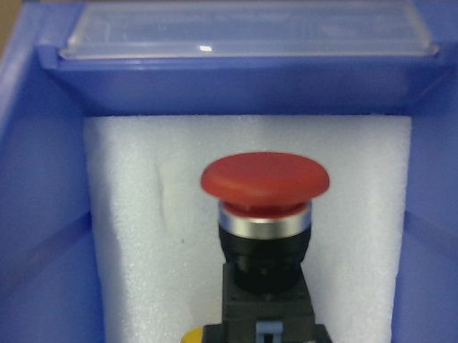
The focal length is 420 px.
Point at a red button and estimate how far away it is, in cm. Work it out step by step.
Position in the image: (263, 184)
Endpoints: (202, 184), (328, 184)
Apparent span = 328 - 202 = 126 px
Physical span ≈ 4.1 cm
Depth = focal length * physical span / apparent span = 420 * 4.1 / 126 = 13.7 cm
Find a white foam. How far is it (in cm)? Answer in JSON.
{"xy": [159, 254], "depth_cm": 23.2}
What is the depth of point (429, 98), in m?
0.199
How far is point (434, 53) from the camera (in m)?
0.176
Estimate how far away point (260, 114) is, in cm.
21.9
